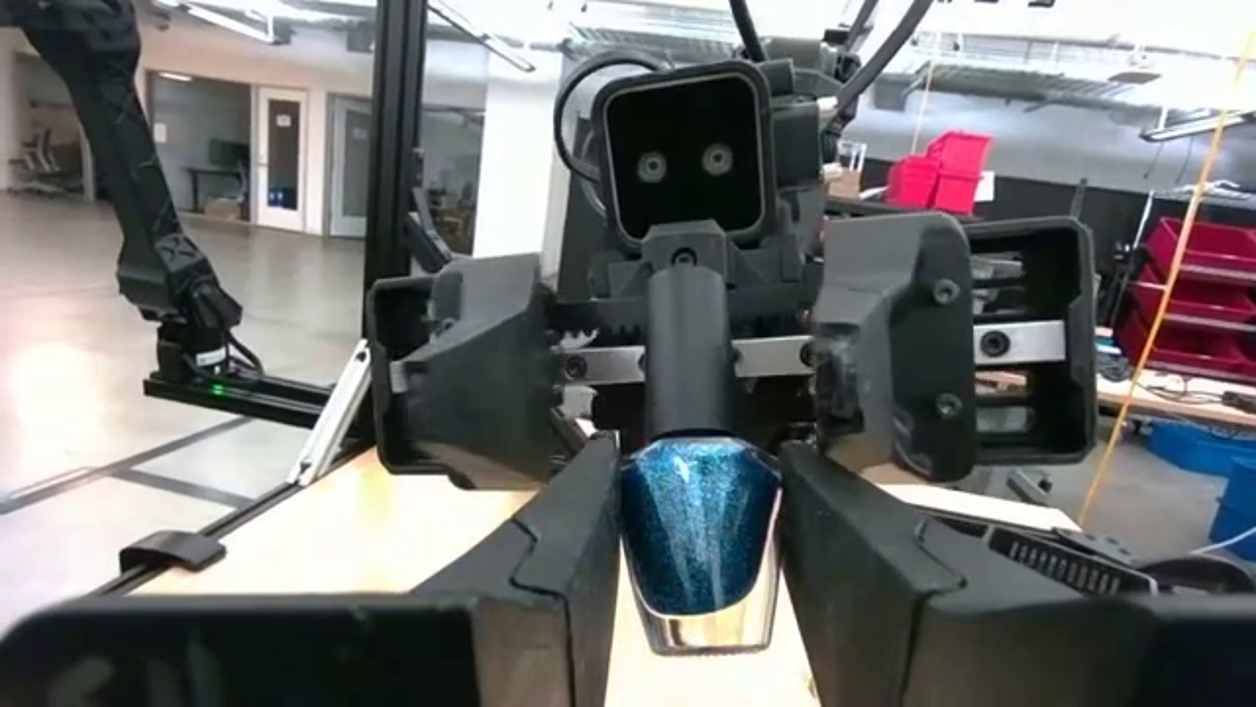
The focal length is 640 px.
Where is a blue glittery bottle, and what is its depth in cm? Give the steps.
Pixel: (699, 482)
Edges: (700, 438), (700, 652)
Apparent size = 652 - 438 = 214 px
True size: about 3.1 cm
Distance from the camera = focal length * true size / apparent size = 640 * 3.1 / 214 = 9.3 cm
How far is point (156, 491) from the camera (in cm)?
224.5
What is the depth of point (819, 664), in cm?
8.3
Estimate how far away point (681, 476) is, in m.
0.094
